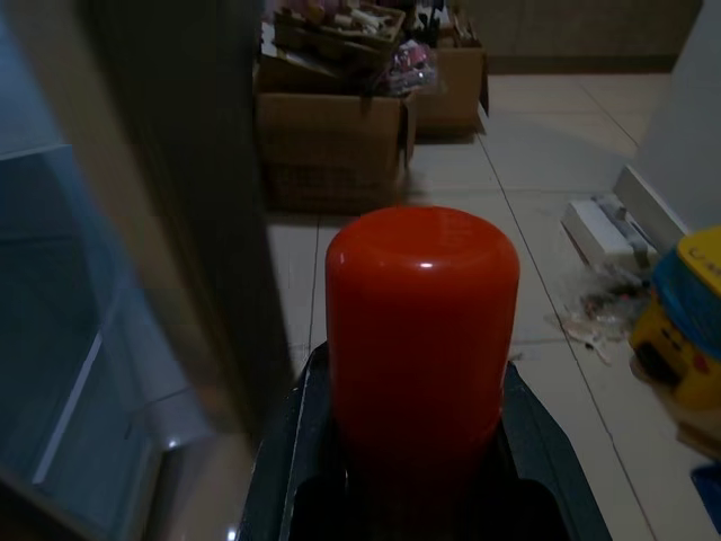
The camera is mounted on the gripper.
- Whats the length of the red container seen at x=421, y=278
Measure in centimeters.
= 4.1
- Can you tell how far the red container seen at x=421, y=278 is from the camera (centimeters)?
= 5.8
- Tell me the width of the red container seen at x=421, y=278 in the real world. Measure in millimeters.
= 25
